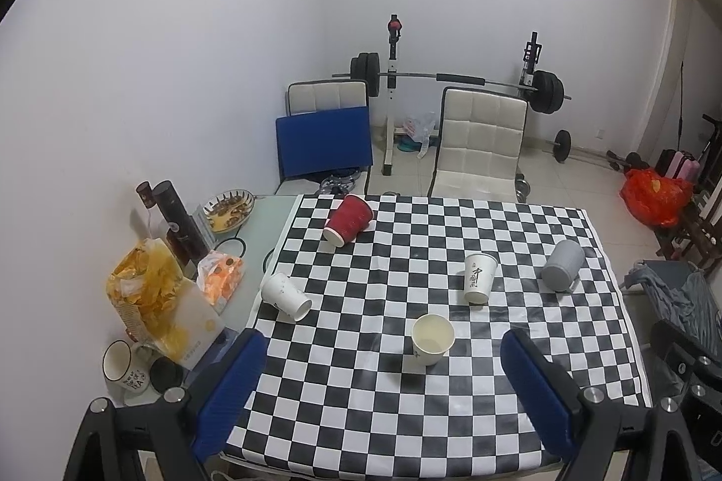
Checking the red cup at <349, 219> against the grey mug, the one with less depth is the grey mug.
The barbell rack at <454, 77> and the grey mug at <561, 265> are 1.750 m apart.
The overall length of the red cup at <349, 219> works out to 0.130 m.
Between the cream paper cup at <432, 338> and the white printed cup at <479, 278>, the more distant from the lens is the white printed cup.
Depth-wise, of the barbell rack and the checkered table, the nearer is the checkered table.
A straight line from the bowl at <228, 209> to the cream paper cup at <432, 338> would be 0.688 m long.
